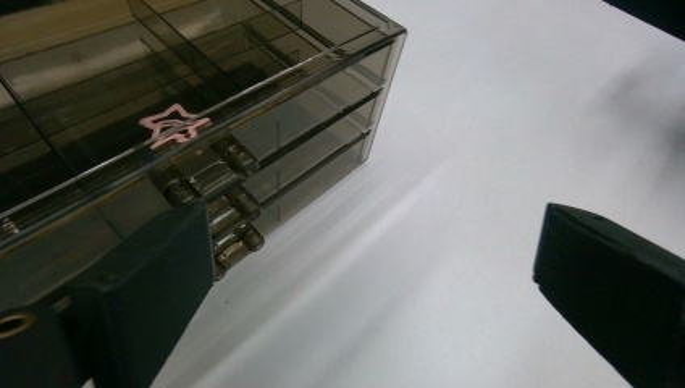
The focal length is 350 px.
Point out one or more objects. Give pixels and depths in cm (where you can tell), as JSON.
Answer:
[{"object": "box", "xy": [267, 89], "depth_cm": 13.6}, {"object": "small pink star", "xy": [173, 126]}]

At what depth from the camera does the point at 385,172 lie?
0.846 ft

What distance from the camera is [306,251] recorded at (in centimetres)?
21.6

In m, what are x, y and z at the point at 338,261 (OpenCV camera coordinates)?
(-0.003, 0.041, 0.216)

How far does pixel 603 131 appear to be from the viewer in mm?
323

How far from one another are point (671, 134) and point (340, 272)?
14.01 inches

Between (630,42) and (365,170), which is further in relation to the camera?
(630,42)

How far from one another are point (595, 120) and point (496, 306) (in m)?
0.23

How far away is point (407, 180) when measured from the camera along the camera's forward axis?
25.7 centimetres

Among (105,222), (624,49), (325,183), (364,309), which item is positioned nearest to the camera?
(105,222)

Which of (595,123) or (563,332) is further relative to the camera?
(595,123)

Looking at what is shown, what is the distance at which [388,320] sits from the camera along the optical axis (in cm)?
20.1

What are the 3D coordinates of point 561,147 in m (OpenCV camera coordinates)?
(0.189, -0.040, 0.301)

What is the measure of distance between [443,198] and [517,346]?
10.4 centimetres

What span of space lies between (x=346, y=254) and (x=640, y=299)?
0.544 ft

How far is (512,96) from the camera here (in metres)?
0.33

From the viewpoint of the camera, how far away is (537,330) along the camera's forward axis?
0.21 m

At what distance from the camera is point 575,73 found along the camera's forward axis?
0.37 metres
